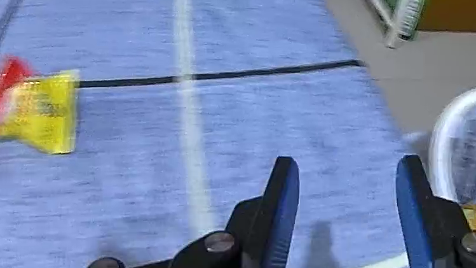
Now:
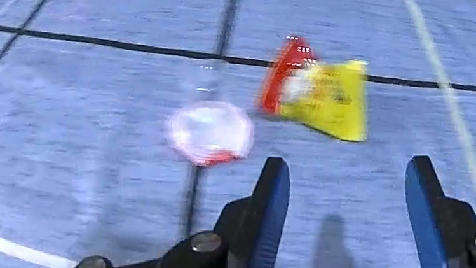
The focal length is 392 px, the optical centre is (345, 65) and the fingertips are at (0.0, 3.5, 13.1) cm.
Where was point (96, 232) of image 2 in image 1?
out of view
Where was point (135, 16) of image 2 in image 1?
out of view
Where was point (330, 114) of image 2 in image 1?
[39, 129]
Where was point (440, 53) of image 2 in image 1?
[195, 42]
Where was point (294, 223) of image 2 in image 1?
out of view
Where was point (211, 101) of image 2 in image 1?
out of view
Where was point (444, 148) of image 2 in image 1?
[162, 151]
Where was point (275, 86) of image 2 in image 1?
out of view
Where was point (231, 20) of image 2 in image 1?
out of view
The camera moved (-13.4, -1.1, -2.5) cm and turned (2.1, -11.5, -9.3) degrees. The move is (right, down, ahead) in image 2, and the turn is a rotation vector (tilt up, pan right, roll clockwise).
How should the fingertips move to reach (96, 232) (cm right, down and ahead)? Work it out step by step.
Match in image 1: out of view, so can't triangulate
Estimated depth: about 14.4 cm
Right of the camera: about -11.6 cm
Down from the camera: about 7.8 cm
Offset = (right, down, depth) - fingertips = (-11.6, 7.8, 14.4) - (0.0, 3.5, 13.1) = (-11.6, 4.3, 1.3) cm
Would the fingertips close on that exact spot? no
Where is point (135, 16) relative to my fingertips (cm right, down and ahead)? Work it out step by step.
Match in image 1: out of view, so can't triangulate
Estimated depth: about 26.4 cm
Right of the camera: about -15.9 cm
Down from the camera: about -3.8 cm
Offset = (right, down, depth) - fingertips = (-15.9, -3.8, 26.4) - (0.0, 3.5, 13.1) = (-15.9, -7.3, 13.3) cm
Would the fingertips close on that exact spot? no
